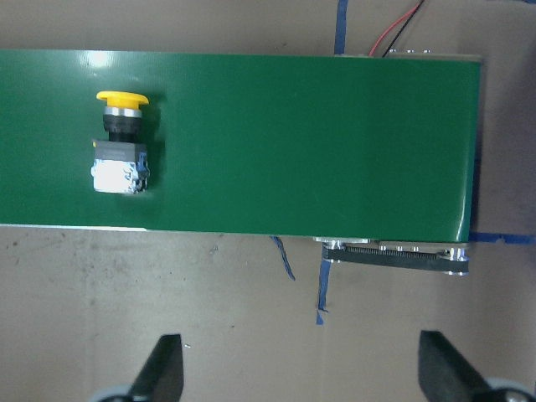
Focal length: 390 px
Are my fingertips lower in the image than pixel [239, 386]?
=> No.
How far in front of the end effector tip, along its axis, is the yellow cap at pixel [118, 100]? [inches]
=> 6.6 inches along the approach axis.
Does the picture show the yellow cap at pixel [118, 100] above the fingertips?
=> Yes.
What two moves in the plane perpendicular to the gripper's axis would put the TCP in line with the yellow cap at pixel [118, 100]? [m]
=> It's 0.135 meters left and 0.121 meters up.
